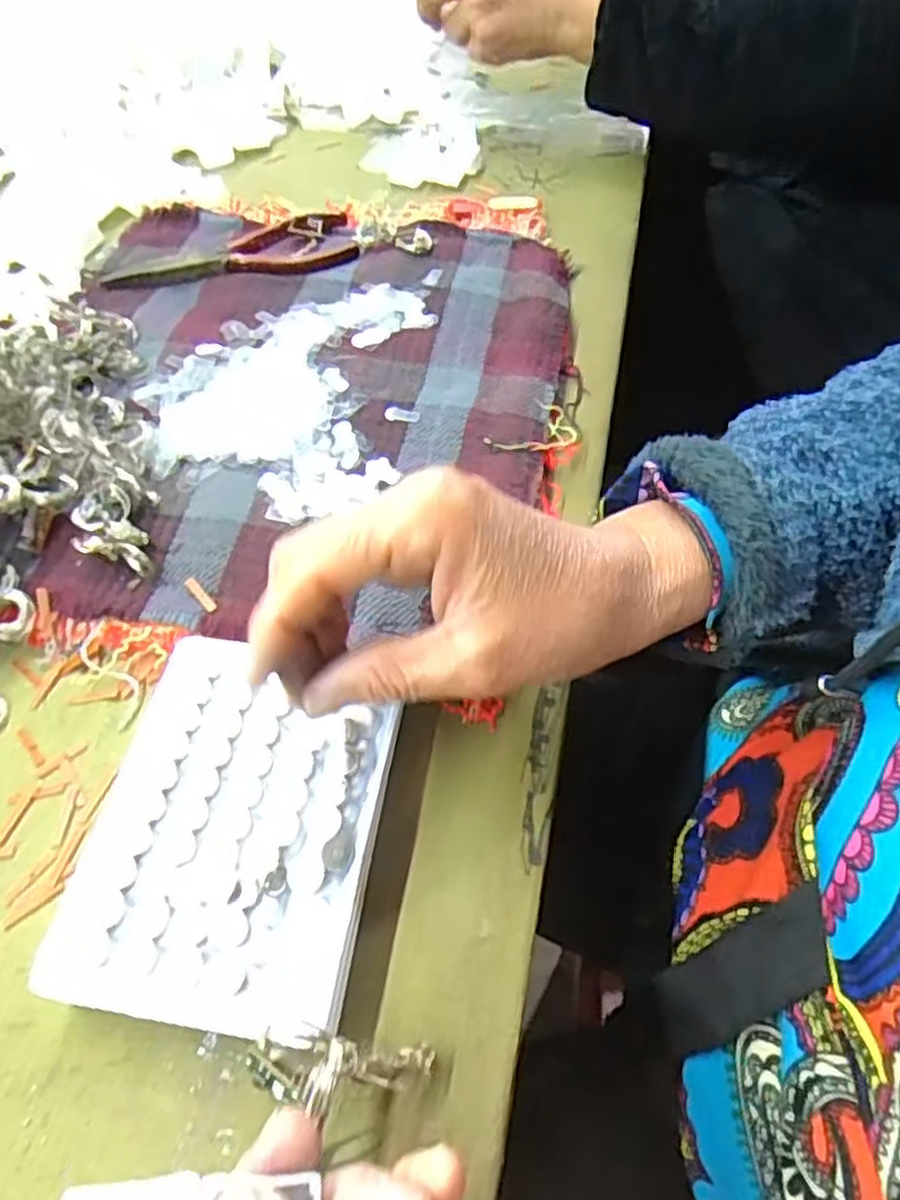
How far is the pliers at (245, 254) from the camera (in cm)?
46.5
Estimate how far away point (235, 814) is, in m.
0.254
